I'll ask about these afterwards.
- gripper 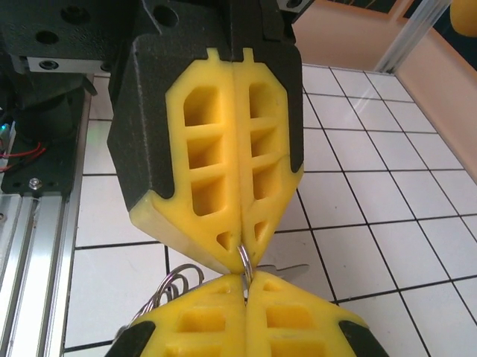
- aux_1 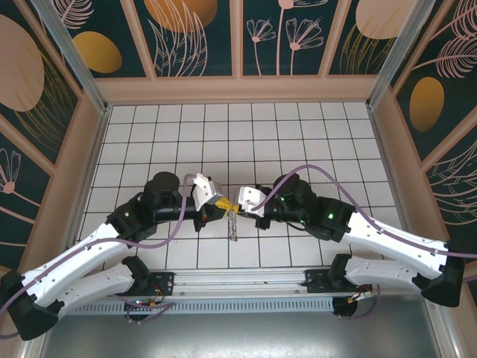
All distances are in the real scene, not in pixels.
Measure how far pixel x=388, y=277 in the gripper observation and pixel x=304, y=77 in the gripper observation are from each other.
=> Straight-line distance, pixel x=388, y=277 in the gripper observation to pixel x=304, y=77 in the gripper observation: 435 mm.
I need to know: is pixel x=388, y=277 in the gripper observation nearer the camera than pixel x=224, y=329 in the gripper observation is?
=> no
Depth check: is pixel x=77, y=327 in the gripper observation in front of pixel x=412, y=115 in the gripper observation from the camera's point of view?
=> yes
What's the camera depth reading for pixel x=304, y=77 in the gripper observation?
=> Along the camera's viewing axis, pixel x=304, y=77 in the gripper observation is 639 mm out.
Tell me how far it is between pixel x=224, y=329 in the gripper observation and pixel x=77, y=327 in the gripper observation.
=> The 3D distance between pixel x=224, y=329 in the gripper observation and pixel x=77, y=327 in the gripper observation comes to 289 mm.
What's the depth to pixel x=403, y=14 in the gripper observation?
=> The range from the camera to pixel x=403, y=14 in the gripper observation is 703 mm.
